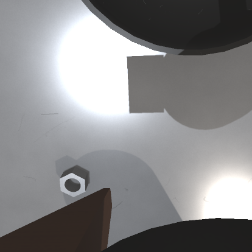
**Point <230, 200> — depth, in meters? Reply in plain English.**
It's 0.224 m away.

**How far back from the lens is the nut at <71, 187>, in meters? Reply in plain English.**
Depth: 0.227 m.

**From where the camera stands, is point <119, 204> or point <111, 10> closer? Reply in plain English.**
point <111, 10>

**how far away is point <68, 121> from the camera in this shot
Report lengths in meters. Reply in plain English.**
Approximately 0.211 m.

